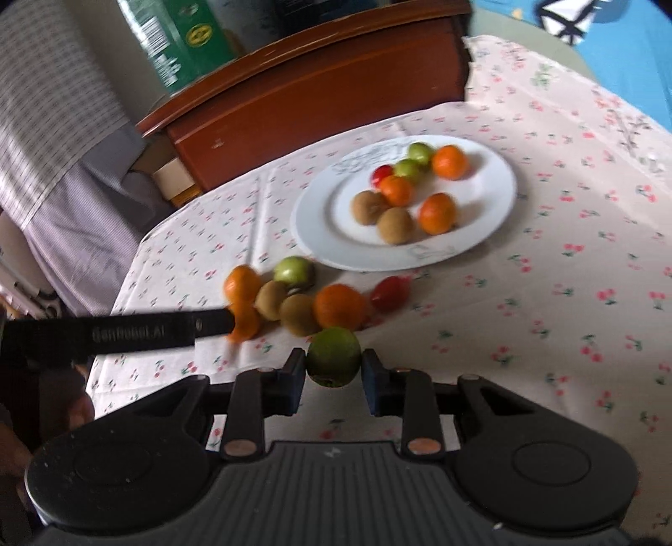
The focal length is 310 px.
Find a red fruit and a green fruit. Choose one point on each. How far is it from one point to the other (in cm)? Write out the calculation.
Red fruit: pixel (390, 292), depth ~ 19.7 cm
Green fruit: pixel (333, 357), depth ~ 13.5 cm
Difference in the image plane ~ 4.5 cm
Depth difference = 19.7 - 13.5 = 6.2 cm
Straight-line distance = sqrt(difference in the image plane**2 + depth difference**2) = sqrt(4.5**2 + 6.2**2) = 7.7 cm
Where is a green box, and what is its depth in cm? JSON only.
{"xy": [184, 38], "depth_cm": 27.4}
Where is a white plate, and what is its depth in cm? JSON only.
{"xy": [496, 197], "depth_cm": 21.9}
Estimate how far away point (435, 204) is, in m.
0.210
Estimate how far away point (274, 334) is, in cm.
22.8
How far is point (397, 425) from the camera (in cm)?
15.1
